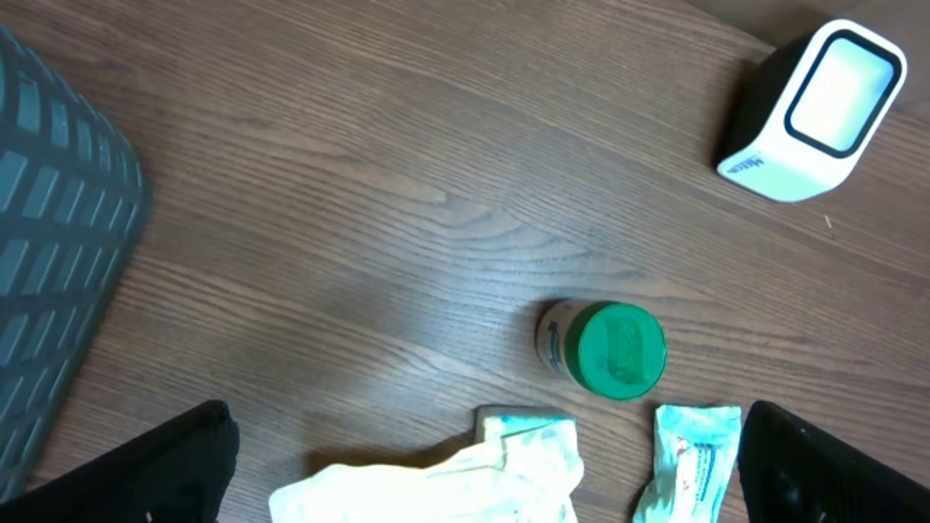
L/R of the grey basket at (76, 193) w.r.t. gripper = left
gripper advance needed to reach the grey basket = 148 millimeters
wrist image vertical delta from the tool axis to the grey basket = up 2 millimeters
